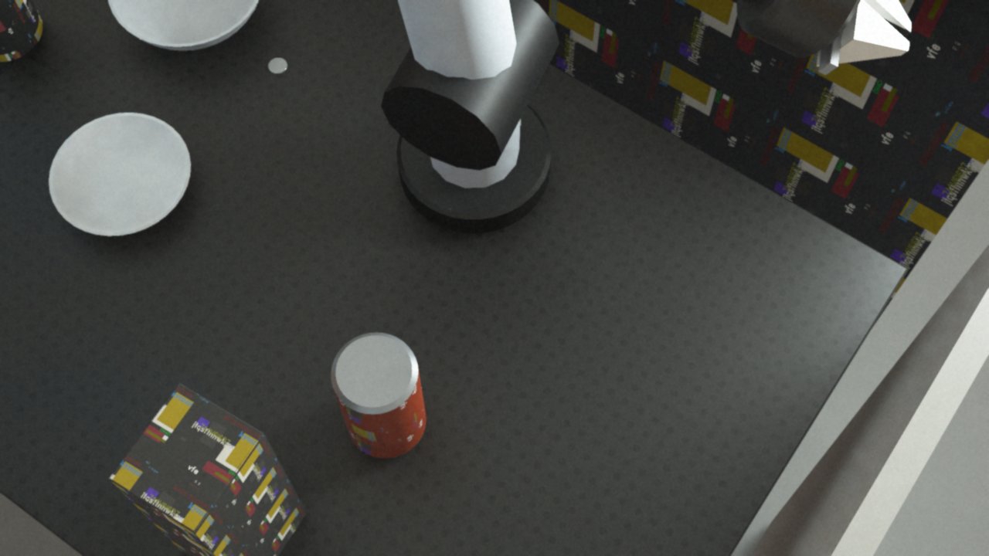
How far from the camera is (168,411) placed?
33.90 inches

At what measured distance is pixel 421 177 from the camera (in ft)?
3.731

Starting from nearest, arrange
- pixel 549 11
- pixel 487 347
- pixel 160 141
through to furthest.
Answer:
1. pixel 487 347
2. pixel 160 141
3. pixel 549 11

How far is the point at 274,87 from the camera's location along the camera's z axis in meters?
1.219

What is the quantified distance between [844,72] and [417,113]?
47.5 cm

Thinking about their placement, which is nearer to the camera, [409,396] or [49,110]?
[409,396]

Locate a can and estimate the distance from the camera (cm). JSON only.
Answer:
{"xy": [379, 394], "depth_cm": 96.1}

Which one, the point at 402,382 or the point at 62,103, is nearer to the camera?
the point at 402,382

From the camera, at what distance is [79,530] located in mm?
1042

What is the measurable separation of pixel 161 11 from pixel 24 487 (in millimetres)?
478

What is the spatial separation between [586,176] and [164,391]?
0.420 m

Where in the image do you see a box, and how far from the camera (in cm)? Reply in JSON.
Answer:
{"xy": [209, 481], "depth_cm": 84.1}

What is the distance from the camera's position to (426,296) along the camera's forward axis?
112.8cm

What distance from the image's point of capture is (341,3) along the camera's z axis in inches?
49.57

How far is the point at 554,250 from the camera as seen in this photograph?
1146 millimetres

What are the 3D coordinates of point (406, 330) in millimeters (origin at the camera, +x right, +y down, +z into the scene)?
(-76, 46, 1114)

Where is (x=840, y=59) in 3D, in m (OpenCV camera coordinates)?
(0.207, -0.131, 0.768)

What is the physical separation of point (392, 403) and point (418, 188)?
24.6 cm

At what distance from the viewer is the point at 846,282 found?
3.712 feet
